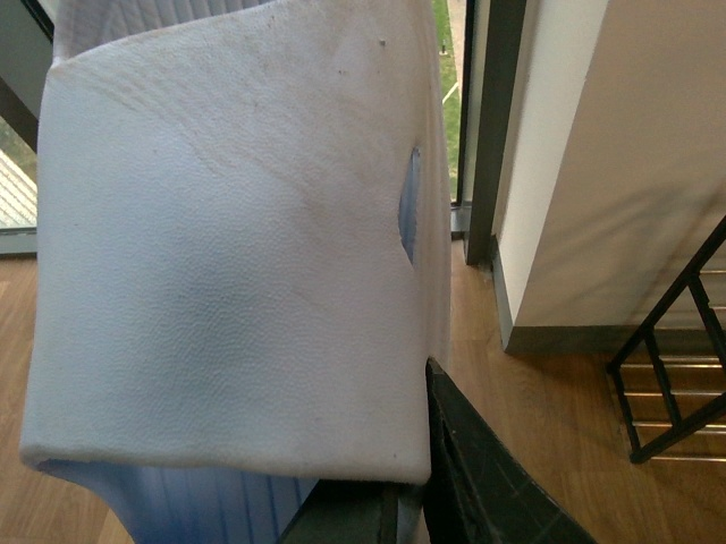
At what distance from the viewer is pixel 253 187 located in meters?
0.064

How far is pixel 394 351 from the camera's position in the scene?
0.070 m

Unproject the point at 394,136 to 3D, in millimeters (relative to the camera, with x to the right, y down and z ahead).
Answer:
(5, -24, 78)

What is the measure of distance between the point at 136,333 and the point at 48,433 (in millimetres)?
20

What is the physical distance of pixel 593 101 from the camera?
0.433m

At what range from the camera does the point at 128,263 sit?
2.52 inches

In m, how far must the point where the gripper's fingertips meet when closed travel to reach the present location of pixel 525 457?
0.704

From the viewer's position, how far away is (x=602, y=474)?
680 mm

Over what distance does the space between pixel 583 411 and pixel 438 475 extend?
0.780 m

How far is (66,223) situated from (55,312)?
14 millimetres

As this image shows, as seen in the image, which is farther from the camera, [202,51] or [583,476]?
[583,476]

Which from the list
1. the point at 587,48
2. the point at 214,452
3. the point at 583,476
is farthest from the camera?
the point at 583,476

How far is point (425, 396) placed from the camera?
77 millimetres

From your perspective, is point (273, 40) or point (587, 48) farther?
point (587, 48)

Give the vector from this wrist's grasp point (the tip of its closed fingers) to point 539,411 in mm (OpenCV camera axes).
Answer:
(284, 200, 644)

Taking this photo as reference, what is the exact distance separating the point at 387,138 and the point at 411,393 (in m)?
0.042

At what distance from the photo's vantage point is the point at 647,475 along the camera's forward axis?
673 millimetres

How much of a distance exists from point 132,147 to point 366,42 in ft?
0.136

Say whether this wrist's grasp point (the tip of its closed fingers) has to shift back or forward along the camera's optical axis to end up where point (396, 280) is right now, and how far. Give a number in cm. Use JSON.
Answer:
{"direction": "back", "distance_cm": 2.9}

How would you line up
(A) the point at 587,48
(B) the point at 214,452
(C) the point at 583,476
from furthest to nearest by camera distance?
(C) the point at 583,476
(A) the point at 587,48
(B) the point at 214,452

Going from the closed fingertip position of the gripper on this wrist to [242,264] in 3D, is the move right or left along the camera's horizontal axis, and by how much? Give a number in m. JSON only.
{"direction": "left", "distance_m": 0.025}

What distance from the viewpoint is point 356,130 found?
2.83 inches

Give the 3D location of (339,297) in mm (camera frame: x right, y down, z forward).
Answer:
(-3, 3, 65)

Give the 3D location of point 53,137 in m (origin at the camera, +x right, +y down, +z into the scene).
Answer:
(-0.051, -0.023, 0.075)

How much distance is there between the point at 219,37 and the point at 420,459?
71 mm

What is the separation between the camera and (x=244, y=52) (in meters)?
0.067
